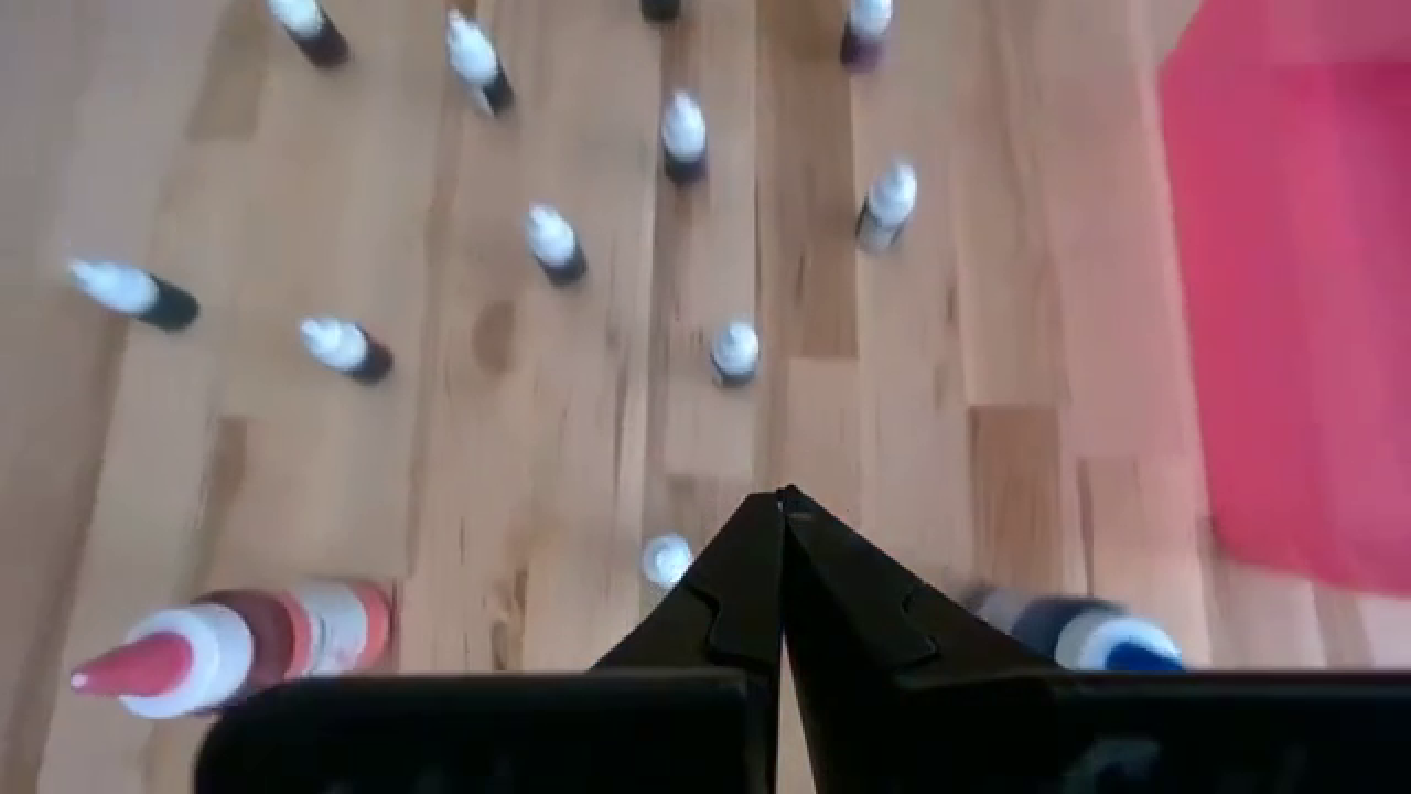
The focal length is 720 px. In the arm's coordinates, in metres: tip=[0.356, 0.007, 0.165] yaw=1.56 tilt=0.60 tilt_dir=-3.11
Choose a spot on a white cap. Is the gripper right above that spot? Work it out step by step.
White cap: at (115, 283)
Spot straight below the gripper: (756, 554)
Gap right in the picture ≈ -0.243 m
Gap up in the picture ≈ 0.096 m
Picture right, in the arm's axes = (cos(yaw), sin(yaw)) = (cos(1.56), sin(1.56)) = (0.011, 1.000)
Picture up, in the arm's axes = (-sin(yaw), cos(yaw)) = (-1.000, 0.011)
Move = gap right × picture right + gap up × picture up = -0.243 × (0.011, 1.000) + 0.096 × (-1.000, 0.011) = (-0.099, -0.242) m
Goal = tip + move = (0.356, 0.007) + (-0.099, -0.242) = (0.257, -0.235) m
Distance to move = √((-0.099)² + (-0.242)²) = 0.261 m
Lined up (within 0.02 m)? 0.261 ≥ 0.02, so no
